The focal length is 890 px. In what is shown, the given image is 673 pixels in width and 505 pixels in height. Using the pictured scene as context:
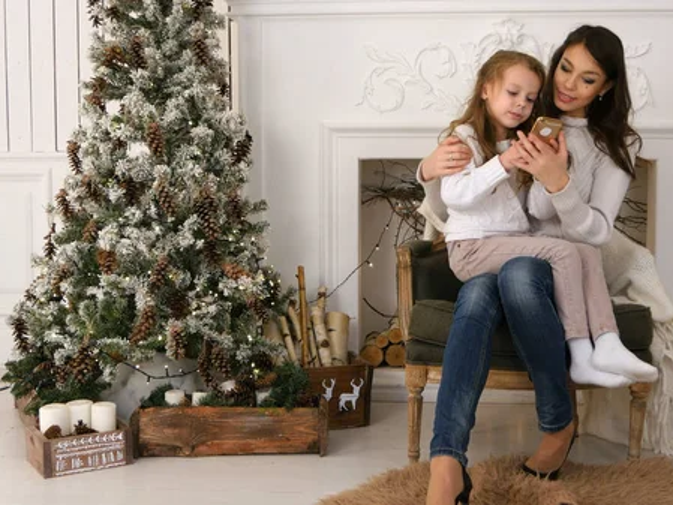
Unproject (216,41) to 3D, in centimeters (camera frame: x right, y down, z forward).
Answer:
(-40, -71, 299)

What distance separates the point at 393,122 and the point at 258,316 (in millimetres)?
971

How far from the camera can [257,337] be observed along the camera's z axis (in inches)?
111

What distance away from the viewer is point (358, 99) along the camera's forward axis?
3.33 metres

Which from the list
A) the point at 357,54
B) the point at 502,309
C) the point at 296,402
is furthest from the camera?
the point at 357,54

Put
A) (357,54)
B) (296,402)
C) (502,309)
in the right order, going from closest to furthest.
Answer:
(502,309) → (296,402) → (357,54)

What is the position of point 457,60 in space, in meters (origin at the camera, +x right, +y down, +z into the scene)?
(0.45, -0.71, 3.27)

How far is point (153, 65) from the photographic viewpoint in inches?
112

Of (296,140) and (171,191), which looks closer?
(171,191)

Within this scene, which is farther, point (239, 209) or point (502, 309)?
point (239, 209)

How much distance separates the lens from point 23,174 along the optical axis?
386 cm

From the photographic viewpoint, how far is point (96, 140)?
286 cm

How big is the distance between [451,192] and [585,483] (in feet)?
2.75

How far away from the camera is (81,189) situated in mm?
2823

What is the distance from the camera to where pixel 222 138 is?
2927 mm

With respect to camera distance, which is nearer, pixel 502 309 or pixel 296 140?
pixel 502 309

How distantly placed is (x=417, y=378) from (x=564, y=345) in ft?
1.48

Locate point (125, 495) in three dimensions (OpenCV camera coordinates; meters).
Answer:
(-0.55, 0.63, 2.32)

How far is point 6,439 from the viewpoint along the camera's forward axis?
2.87 meters

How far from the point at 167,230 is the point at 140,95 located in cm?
43

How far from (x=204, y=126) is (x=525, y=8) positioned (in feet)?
4.13

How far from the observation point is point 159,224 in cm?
283

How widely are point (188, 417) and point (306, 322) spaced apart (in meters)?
0.64
